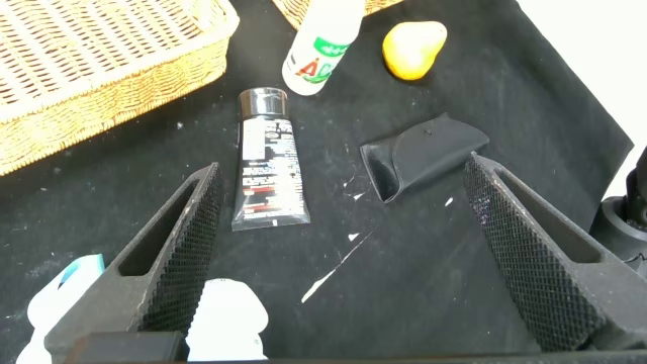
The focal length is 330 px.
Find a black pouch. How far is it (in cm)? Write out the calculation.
Pixel: (407, 158)
Edge pixels: (413, 126), (438, 176)
Span in the image = sqrt((438 - 413)**2 + (176 - 126)**2) = 56 px
Physical span ~ 6.5 cm
Distance = focal length * physical span / span in the image = 330 * 6.5 / 56 = 38.3 cm
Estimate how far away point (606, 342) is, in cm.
6.7
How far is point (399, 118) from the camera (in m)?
0.420
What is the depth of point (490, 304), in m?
0.371
